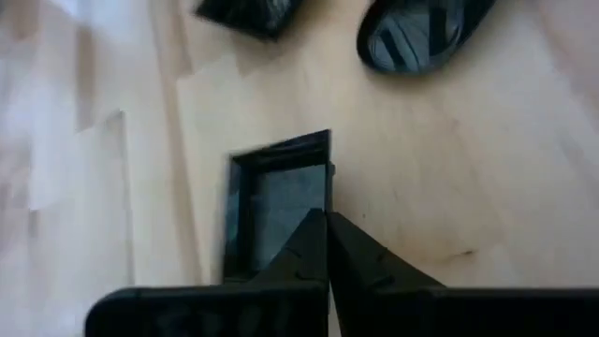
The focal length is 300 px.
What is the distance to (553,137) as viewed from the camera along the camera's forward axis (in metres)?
0.115

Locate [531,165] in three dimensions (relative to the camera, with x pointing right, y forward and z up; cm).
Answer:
(8.8, 11.6, 0.2)

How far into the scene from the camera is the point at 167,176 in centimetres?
17.9

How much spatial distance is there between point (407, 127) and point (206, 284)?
0.123 m

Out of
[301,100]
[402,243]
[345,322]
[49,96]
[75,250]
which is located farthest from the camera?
[49,96]

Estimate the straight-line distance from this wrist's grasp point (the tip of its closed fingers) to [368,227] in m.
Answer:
0.029

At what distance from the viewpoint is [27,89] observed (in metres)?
0.260

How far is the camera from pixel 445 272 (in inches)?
4.60

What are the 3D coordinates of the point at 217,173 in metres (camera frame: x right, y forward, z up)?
(-0.047, 0.167, -0.001)

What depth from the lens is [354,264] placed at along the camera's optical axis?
0.225 feet

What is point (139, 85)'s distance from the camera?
0.685 feet

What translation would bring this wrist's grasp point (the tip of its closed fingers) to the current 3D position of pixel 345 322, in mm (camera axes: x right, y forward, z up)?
(1, -31, -20)

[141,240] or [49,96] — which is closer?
[141,240]

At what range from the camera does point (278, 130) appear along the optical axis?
160mm

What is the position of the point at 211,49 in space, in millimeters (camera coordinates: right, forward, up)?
(-58, 193, 79)

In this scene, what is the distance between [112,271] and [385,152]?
16.6 centimetres

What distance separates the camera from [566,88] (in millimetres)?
118

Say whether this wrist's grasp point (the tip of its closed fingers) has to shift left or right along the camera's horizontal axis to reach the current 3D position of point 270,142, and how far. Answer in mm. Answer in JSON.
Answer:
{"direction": "left", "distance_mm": 27}

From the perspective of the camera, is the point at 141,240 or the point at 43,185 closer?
the point at 141,240

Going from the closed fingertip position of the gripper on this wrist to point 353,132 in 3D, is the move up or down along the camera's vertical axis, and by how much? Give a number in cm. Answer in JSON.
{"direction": "up", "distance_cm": 3.8}

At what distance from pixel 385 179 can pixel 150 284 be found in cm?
13.4

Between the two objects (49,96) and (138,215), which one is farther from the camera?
(49,96)

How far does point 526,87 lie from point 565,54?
0.063 feet

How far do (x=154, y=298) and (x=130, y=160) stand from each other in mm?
184

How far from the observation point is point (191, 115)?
7.28 inches

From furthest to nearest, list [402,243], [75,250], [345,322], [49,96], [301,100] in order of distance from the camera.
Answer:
[49,96] > [75,250] > [301,100] > [402,243] > [345,322]

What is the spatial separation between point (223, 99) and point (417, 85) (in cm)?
10.8
